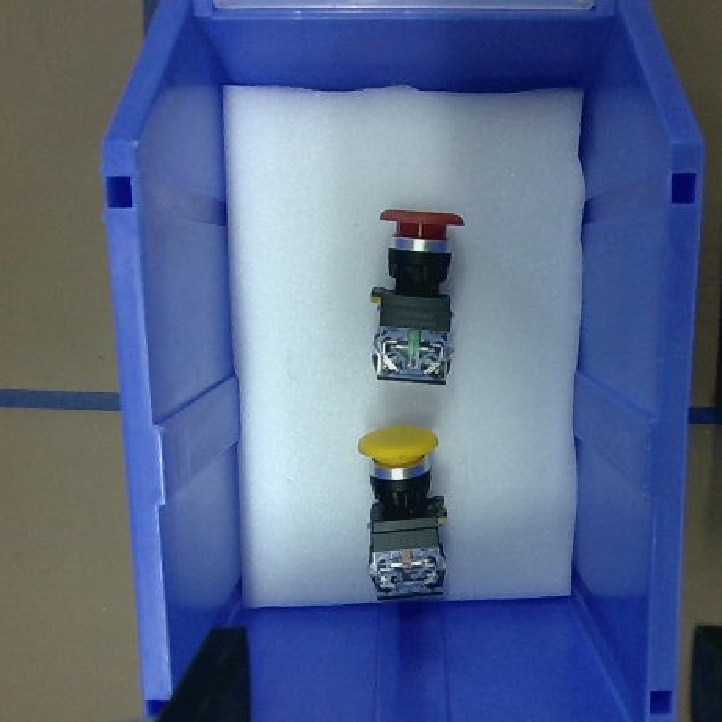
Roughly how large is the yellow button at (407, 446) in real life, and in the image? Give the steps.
Real size ≈ 3.7 cm
Edge pixels: (358, 446), (435, 446)
Size in the image = 435 − 358 = 77 px
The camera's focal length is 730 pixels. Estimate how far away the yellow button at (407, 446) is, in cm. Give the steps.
Depth = focal length × real size / size in the image = 730 × 3.7 / 77 = 35.1 cm
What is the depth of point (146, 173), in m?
0.253
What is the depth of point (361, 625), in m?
0.363
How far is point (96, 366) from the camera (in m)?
0.391
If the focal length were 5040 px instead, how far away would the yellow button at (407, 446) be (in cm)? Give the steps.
Depth = focal length × real size / size in the image = 5040 × 3.7 / 77 = 242.2 cm
